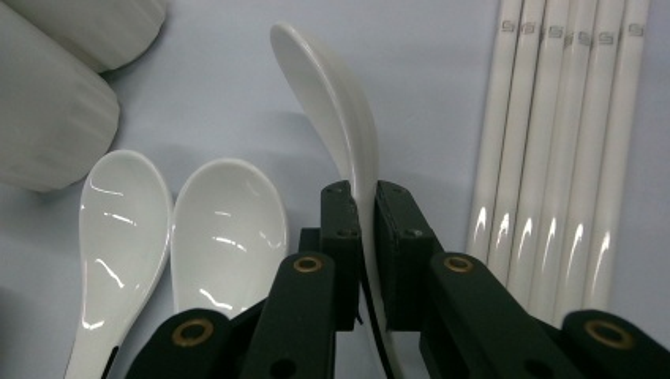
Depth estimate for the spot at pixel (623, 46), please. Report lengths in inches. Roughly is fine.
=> 5 inches.
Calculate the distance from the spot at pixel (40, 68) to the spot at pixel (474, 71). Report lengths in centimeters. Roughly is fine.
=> 16 centimeters.
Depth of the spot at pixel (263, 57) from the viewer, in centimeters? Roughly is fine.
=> 16 centimeters.
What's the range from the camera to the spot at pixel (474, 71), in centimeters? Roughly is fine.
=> 13 centimeters.
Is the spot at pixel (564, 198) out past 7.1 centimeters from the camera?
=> Yes.
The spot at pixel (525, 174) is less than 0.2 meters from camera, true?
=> Yes.
